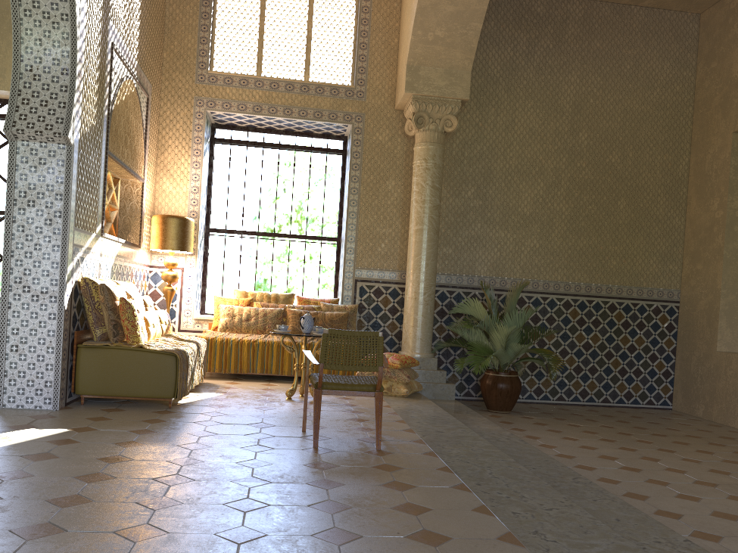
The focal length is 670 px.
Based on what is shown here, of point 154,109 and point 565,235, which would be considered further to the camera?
point 565,235

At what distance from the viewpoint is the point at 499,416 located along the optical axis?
11.7m

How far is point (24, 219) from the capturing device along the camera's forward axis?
7803 millimetres

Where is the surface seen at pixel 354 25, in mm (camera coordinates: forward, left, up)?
(13682, 286, 5000)

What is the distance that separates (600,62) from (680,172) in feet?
9.34

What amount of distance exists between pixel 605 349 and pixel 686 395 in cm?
185

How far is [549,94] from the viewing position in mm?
13898

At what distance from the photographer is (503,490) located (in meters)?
5.50

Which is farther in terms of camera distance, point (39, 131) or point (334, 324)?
point (334, 324)

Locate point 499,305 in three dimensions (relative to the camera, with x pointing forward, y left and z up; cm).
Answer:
(1363, -267, -59)

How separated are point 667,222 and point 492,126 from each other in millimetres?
4236

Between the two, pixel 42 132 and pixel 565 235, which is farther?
pixel 565 235

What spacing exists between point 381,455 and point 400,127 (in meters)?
8.42

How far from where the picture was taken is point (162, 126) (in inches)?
509

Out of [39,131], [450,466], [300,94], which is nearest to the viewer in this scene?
[450,466]

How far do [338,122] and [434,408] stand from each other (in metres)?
6.31

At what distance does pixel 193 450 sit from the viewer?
6.24 meters

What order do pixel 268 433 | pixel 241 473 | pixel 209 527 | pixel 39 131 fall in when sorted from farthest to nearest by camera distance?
1. pixel 39 131
2. pixel 268 433
3. pixel 241 473
4. pixel 209 527

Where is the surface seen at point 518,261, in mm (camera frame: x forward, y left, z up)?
(13710, -3045, 304)

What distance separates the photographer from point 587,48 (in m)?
14.0

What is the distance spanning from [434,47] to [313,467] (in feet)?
28.7

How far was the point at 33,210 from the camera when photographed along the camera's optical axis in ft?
25.7

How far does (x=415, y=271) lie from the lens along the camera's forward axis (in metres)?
12.5
